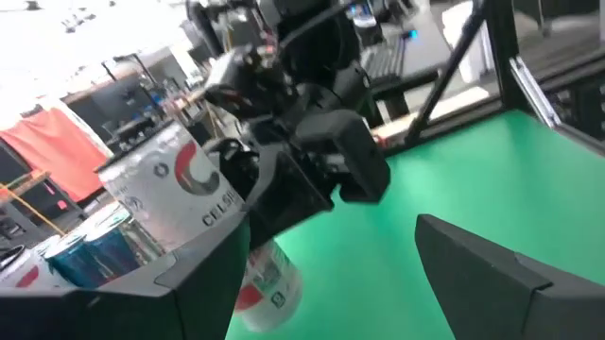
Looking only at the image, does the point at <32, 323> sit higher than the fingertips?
no

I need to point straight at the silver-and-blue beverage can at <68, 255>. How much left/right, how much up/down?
23.1 cm to the left, then 11.3 cm down

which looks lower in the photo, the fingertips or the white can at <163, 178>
the fingertips

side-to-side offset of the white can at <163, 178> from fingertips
8.8 cm to the left

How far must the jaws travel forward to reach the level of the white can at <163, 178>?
6.0 cm

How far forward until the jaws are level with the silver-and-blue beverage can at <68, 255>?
14.1 cm

